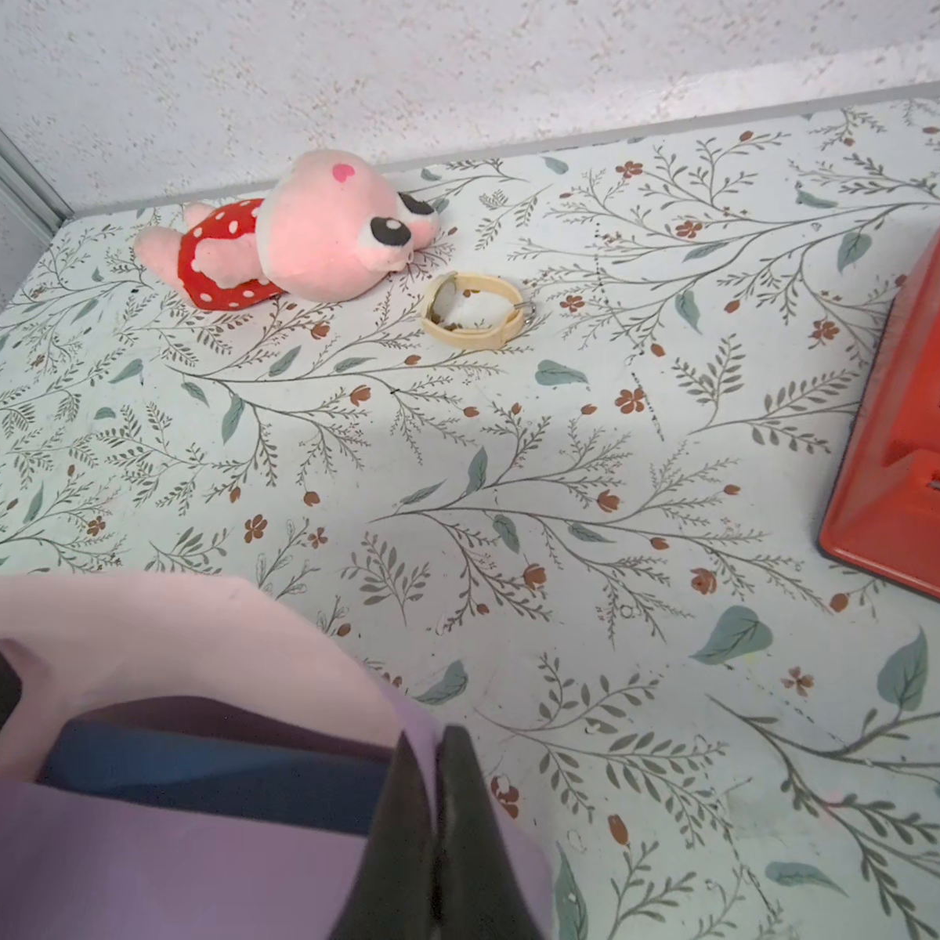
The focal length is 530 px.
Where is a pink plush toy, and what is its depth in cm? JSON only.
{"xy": [334, 229], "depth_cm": 33.7}
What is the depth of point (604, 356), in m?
0.318
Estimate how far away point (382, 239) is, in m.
0.337
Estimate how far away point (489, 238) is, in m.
0.395
